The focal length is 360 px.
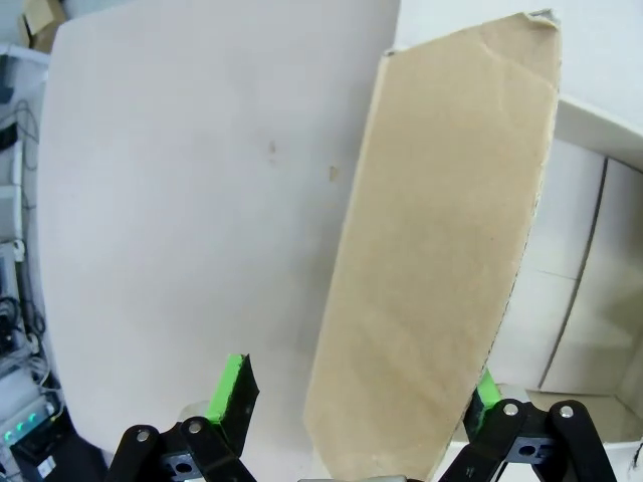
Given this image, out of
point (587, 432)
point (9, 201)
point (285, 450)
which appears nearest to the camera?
point (587, 432)

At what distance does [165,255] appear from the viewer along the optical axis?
1.128ft

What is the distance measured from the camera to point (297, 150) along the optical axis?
309 millimetres

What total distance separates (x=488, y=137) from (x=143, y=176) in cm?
32.9

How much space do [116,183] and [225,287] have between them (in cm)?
16.3

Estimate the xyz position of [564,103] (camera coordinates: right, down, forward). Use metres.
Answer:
(0.154, -0.090, 0.183)

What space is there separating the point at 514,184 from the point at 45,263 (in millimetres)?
497

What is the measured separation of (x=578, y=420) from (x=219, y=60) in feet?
1.179

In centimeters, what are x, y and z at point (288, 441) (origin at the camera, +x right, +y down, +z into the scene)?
(-3.6, 21.6, 36.5)

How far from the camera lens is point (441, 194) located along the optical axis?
123mm

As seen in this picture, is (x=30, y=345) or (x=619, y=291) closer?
(x=619, y=291)

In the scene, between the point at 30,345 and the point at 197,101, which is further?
the point at 30,345

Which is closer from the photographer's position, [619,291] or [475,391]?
[475,391]

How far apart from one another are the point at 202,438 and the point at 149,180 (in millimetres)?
305

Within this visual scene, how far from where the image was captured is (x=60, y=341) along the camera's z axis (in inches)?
15.44

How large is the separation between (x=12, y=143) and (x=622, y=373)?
208.8 cm

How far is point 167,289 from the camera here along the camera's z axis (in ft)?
1.149

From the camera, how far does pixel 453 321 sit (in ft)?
0.363

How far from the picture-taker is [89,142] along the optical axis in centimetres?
33.5

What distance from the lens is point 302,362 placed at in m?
0.344

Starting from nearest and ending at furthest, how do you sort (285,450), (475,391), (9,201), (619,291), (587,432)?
(587,432) < (475,391) < (619,291) < (285,450) < (9,201)

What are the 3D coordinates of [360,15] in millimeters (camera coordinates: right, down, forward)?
(35, -206, 280)

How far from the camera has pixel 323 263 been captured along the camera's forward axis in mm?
324
